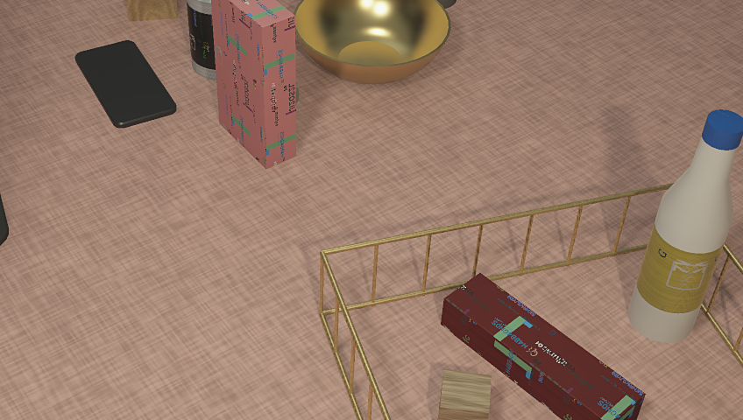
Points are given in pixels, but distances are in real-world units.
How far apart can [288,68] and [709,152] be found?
1.369 feet

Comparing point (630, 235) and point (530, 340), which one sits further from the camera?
point (630, 235)

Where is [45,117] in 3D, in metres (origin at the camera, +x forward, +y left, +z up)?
(1.178, 0.354, 0.101)

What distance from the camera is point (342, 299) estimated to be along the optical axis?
0.888 m

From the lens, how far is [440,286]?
101.1 cm

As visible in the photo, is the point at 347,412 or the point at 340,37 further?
the point at 340,37

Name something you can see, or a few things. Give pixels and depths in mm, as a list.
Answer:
- box (257,76): 1060 mm
- bottle (688,236): 892 mm

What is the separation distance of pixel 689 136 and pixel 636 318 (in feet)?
1.002

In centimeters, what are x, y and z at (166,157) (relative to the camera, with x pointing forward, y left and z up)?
(113.9, 21.6, 5.6)

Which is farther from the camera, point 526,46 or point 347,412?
point 526,46

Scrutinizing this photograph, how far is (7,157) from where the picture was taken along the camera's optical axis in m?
1.128

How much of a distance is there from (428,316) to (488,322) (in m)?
0.071

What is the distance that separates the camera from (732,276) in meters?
1.045

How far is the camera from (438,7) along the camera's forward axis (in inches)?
50.09

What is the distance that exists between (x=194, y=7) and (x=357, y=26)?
218 millimetres

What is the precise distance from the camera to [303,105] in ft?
3.981

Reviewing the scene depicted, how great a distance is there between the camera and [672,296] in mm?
939

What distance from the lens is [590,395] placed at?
88.6cm
